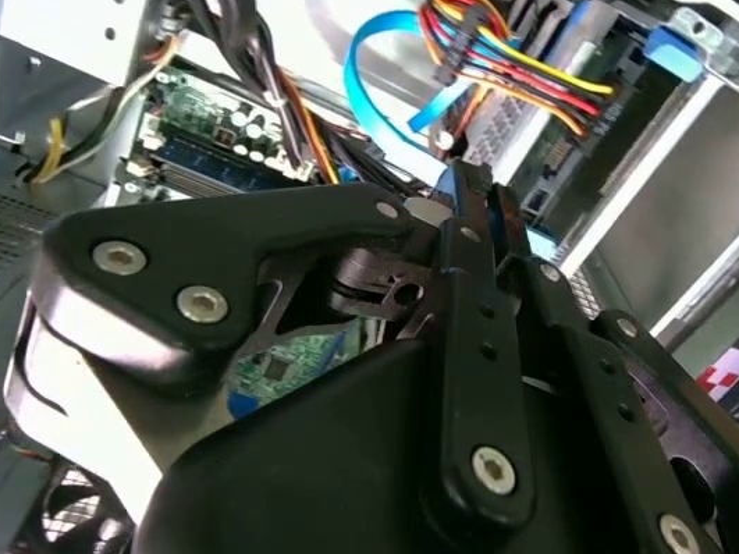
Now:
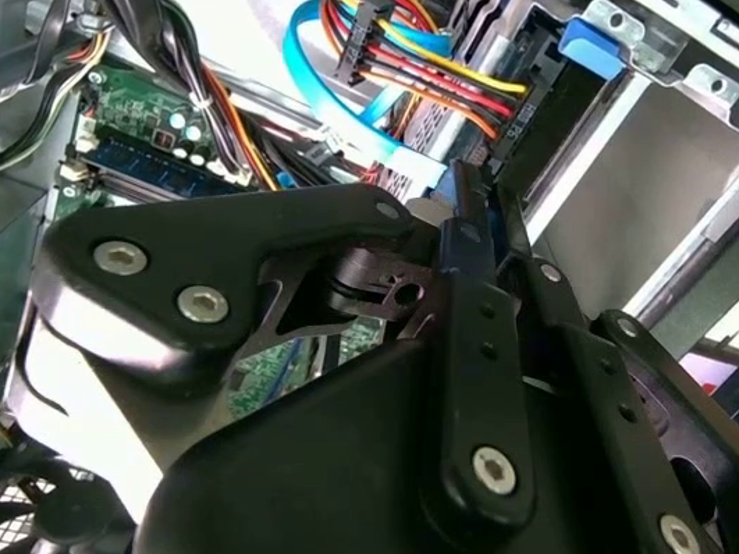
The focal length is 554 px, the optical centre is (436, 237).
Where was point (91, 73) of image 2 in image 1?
[159, 73]
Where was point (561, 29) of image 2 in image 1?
[644, 36]
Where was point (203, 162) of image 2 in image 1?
[262, 158]
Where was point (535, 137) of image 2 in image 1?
[615, 133]
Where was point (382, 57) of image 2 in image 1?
[478, 60]
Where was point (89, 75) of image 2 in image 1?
[157, 76]
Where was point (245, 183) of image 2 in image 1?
[304, 177]
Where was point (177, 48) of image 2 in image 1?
[259, 51]
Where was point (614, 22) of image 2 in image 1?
[696, 30]
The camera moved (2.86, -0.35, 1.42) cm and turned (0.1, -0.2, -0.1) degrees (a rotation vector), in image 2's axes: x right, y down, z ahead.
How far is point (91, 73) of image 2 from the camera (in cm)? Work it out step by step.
In image 1: (159, 73)
Lens distortion: small
Without the rotation = (159, 73) rotated by (-0.1, 0.2, 0.1) degrees = (162, 74)
Parallax in x = 162 - 91 = 71 px
Pixels from centre = 162 - 436 = -274 px
Depth = (focal length * move right - pixels from centre * move ahead) / parallax = (554 * 2.86 - (-274) * 1.42) / 71 = (1584.44 - (-389.08)) / 71 = 1973.52 / 71 = 27.8 cm
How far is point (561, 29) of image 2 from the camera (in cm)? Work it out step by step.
In image 1: (644, 36)
Lens distortion: small
Without the rotation = (644, 36) rotated by (-0.1, 0.2, 0.1) degrees = (646, 37)
Parallax in x = 646 - 561 = 85 px
Pixels from centre = 646 - 436 = 210 px
Depth = (focal length * move right - pixels from centre * move ahead) / parallax = (554 * 2.86 - 210 * 1.42) / 85 = (1584.44 - 298.2) / 85 = 1286.24 / 85 = 15.1 cm
